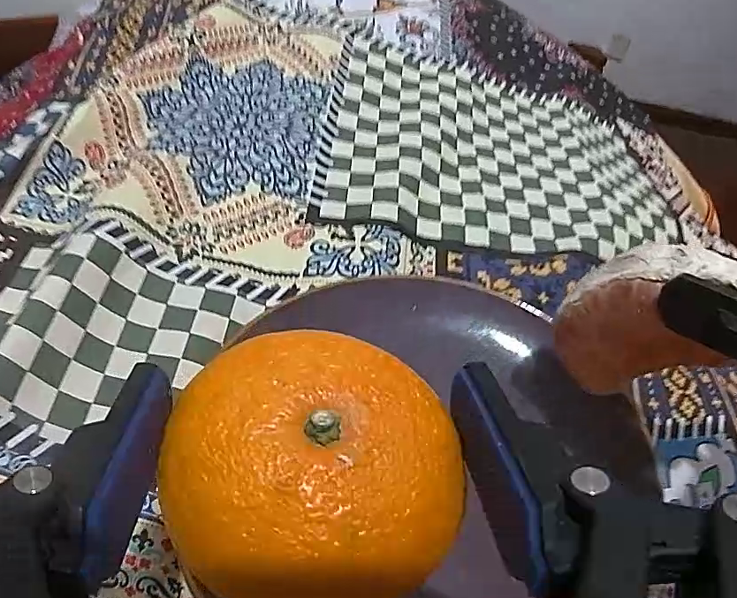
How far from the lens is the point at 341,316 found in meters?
0.23

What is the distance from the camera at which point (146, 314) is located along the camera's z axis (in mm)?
226

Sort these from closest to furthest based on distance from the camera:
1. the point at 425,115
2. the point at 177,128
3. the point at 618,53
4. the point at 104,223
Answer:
the point at 104,223
the point at 177,128
the point at 425,115
the point at 618,53

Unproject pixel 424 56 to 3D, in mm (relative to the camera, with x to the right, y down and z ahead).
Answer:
(49, -195, 409)

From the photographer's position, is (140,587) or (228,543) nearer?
(228,543)

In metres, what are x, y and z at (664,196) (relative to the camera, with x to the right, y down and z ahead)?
(0.248, -0.077, 0.397)

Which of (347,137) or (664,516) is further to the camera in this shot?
(347,137)

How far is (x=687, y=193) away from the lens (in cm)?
45.7

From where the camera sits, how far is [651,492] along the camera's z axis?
19.5 cm

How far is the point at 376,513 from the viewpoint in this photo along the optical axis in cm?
8.9

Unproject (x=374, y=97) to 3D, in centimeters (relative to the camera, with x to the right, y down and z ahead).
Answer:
(0.6, -14.2, 36.5)

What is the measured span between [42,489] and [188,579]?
10.4cm

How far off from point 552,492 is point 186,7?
46.1 cm

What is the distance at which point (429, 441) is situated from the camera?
0.331 ft

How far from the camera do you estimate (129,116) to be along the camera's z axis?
292mm

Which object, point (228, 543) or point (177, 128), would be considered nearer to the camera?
point (228, 543)

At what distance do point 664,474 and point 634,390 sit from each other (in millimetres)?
45

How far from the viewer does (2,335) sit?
175 millimetres

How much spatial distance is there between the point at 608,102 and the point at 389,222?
12.93 inches

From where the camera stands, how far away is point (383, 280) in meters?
0.25

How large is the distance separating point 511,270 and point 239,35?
10.08 inches

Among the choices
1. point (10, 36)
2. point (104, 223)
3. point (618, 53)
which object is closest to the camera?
point (104, 223)
